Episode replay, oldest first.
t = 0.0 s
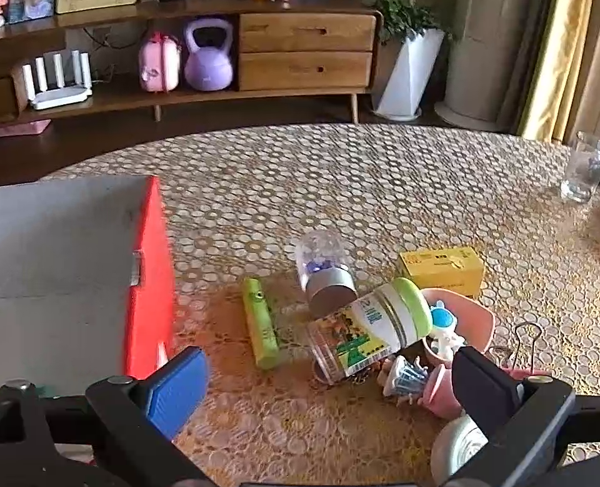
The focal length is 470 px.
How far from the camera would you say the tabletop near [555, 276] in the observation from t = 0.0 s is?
I'd estimate 0.42 m.
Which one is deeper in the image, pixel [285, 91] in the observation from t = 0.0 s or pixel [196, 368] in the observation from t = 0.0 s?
The farther one is pixel [285, 91] in the observation from t = 0.0 s.
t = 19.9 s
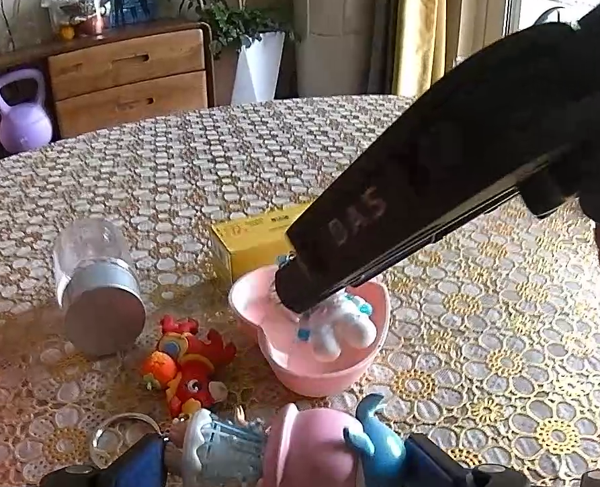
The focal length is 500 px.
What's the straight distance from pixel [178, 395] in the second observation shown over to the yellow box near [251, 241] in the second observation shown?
Estimated: 0.09 m.
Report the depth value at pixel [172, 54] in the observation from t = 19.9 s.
The camera is 1.52 m from pixel [172, 54] in the observation from t = 19.9 s.
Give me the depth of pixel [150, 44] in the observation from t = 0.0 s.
Looks like 1.52 m.
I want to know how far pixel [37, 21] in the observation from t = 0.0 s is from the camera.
Maybe 1.47 m.
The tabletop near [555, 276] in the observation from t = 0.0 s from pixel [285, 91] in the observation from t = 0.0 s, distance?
Somewhere around 1.45 m.
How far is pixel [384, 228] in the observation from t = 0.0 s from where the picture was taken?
0.47 m.
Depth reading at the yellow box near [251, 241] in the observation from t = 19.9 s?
Around 0.25 m.
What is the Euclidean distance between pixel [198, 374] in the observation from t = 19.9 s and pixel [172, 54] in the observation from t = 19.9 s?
roughly 1.53 m
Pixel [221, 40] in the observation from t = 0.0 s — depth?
The camera is 1.59 m from pixel [221, 40] in the observation from t = 0.0 s.
